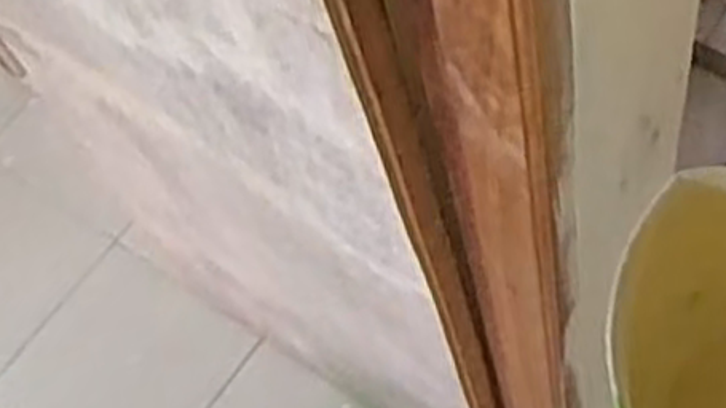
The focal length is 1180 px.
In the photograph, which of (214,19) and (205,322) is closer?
(214,19)

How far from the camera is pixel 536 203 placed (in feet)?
3.202

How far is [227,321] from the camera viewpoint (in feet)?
7.227

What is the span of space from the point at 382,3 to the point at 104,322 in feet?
5.150

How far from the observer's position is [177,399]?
2221mm

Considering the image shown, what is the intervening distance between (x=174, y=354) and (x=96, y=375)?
0.142 m

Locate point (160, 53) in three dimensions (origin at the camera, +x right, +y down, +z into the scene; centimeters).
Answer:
(-18.4, -14.0, 112.9)

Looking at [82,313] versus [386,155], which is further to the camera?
[82,313]

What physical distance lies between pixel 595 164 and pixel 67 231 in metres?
1.449

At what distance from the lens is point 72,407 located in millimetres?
2231

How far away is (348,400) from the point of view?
2183 mm

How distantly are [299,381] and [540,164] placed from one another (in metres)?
1.358

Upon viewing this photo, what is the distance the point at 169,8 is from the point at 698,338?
1.678 feet

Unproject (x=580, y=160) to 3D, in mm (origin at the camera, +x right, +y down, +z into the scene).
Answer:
(184, -37, 984)

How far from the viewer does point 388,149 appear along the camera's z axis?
947 mm

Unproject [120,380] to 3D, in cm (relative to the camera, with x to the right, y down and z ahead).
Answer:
(-42.9, 31.7, 222.8)

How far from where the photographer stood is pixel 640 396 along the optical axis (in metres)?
0.758

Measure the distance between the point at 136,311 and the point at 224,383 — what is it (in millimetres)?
207

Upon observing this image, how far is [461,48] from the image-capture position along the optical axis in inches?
31.40

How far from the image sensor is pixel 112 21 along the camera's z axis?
1149 mm
